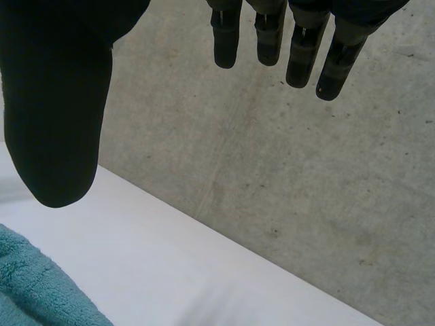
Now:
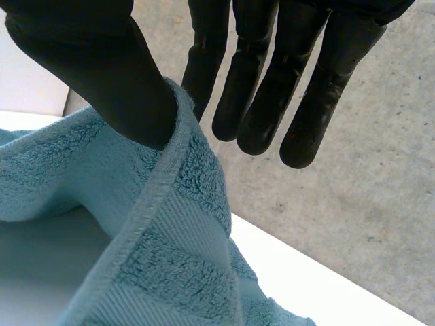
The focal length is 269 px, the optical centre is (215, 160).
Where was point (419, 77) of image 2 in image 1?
[399, 112]
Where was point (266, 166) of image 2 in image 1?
[260, 192]
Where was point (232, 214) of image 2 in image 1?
[229, 239]
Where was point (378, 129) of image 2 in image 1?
[364, 158]
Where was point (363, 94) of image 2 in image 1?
[349, 125]
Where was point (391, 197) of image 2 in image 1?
[379, 222]
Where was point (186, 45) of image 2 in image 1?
[182, 78]
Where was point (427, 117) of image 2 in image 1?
[408, 147]
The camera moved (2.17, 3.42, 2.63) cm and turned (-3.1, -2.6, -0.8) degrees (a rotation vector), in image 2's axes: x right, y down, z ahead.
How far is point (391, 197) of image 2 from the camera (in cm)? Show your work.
In image 1: (379, 222)
Lens distortion: small
Corrected for the turn = (379, 222) rotated by (3.1, 2.6, 0.8) degrees = (393, 211)
Shift in y = 211 - 197 = 14 px
Pixels from centre = 211 - 160 = 51 px
Depth = (focal length * move down - pixels from centre * move ahead) / shift = (269 * 3.42 - 51 * 2.63) / 14 = (919.98 - 134.13) / 14 = 785.85 / 14 = 56.1 cm
